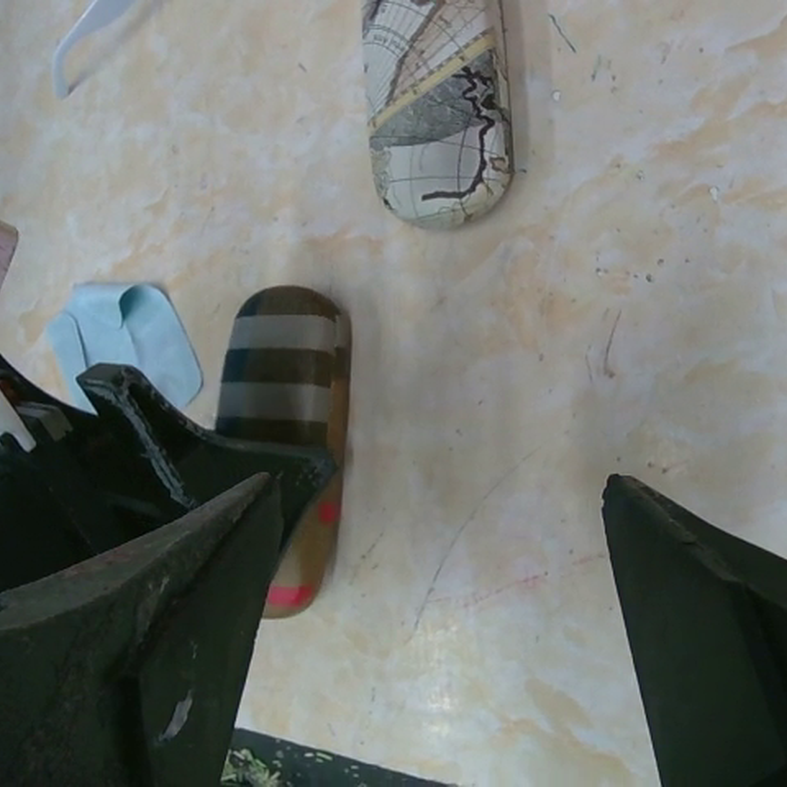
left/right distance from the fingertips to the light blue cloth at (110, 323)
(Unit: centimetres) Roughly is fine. I'd say 22cm left.
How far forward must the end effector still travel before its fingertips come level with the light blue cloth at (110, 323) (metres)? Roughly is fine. 0.22m in the pointing direction.
